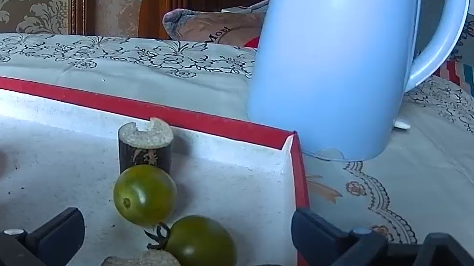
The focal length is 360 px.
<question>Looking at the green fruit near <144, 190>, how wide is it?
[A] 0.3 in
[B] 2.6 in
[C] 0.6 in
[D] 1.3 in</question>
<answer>D</answer>
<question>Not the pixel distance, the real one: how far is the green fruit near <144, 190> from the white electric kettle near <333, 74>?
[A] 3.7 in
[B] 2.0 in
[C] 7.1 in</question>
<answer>C</answer>
